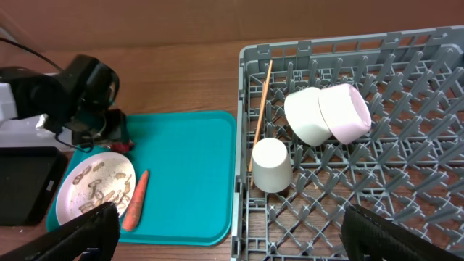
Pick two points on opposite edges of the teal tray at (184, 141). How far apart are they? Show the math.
Physical size ≈ 30.1 cm
Opposite edges: (175, 243), (181, 113)
Size in pixels = √((181 − 175)² + (243 − 113)²) = 130 px
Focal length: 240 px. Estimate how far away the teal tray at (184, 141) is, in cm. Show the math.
Depth = focal length × physical size / size in pixels = 240 × 30.1 / 130 = 55.6 cm
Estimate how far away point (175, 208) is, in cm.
48.8
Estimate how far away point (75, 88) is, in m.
0.373
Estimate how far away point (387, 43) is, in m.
0.522
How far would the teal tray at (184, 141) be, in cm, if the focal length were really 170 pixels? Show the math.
Depth = focal length × physical size / size in pixels = 170 × 30.1 / 130 = 39.4 cm
